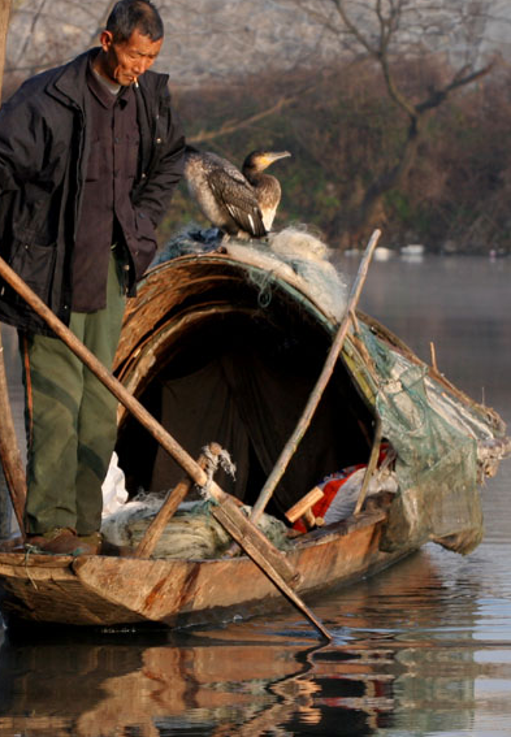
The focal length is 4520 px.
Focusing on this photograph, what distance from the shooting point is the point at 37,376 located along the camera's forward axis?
1468 cm

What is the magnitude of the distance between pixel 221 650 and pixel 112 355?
3.67ft

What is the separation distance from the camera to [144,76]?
15.0 metres

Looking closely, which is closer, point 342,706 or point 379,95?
point 342,706

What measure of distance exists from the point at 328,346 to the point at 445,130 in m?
49.7

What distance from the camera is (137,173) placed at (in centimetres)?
1521

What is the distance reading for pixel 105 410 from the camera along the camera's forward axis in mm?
15146

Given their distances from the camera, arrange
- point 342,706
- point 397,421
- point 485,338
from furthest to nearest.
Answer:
point 485,338 > point 397,421 > point 342,706

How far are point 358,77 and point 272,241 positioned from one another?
5106cm

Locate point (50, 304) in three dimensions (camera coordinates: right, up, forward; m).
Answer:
(-0.66, 0.20, 14.45)

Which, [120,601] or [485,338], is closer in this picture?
[120,601]

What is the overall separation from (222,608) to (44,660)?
121cm

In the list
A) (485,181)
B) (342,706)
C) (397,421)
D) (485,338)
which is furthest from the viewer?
(485,181)

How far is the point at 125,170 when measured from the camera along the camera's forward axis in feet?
48.7

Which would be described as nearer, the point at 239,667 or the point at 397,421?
the point at 239,667

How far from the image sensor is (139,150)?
1513 centimetres

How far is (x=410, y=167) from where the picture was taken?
67.6m

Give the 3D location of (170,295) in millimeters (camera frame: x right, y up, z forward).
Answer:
(-348, 300, 18625)

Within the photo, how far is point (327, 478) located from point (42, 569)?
4563 millimetres

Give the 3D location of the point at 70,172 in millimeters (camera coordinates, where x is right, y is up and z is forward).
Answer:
(-593, 631, 14516)

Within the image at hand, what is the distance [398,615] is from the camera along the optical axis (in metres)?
16.3

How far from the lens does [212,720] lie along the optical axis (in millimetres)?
12668

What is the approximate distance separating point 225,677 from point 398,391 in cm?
419
